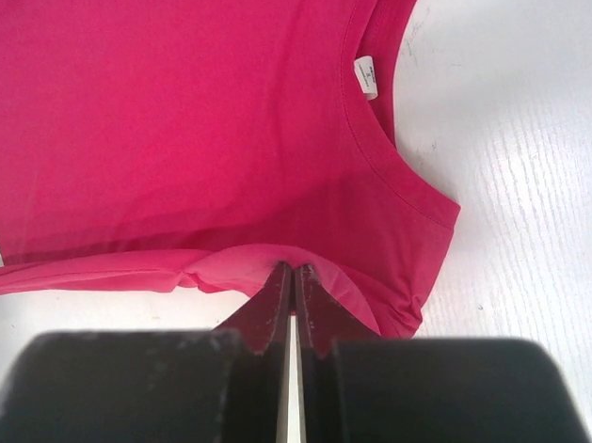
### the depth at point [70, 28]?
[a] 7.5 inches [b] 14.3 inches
[b]

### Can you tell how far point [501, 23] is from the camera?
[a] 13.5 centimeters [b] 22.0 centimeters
[b]

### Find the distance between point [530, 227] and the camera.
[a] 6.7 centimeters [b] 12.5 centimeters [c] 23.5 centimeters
[c]

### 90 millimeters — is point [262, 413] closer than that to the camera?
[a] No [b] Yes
[b]

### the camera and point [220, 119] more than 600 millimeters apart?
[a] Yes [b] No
[b]

